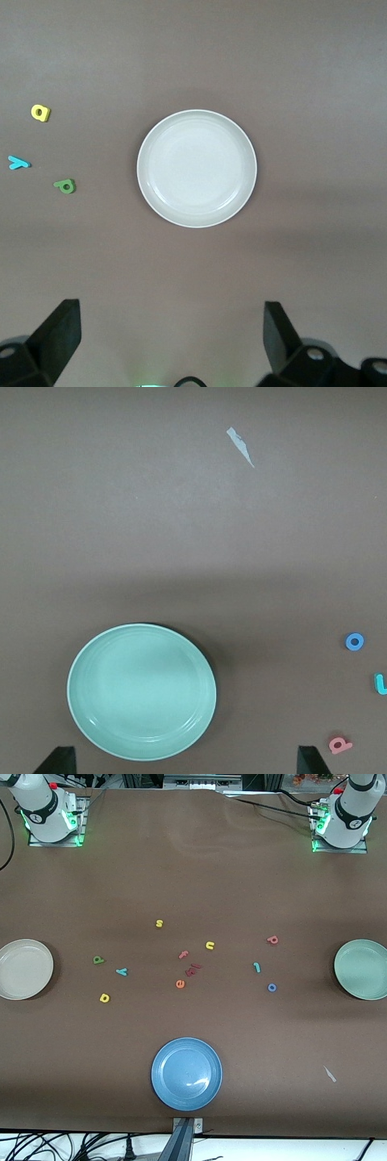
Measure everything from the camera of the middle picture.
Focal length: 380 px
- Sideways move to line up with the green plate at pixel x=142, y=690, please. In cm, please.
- left 8.6cm
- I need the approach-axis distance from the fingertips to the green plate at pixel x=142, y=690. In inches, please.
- 13.6in
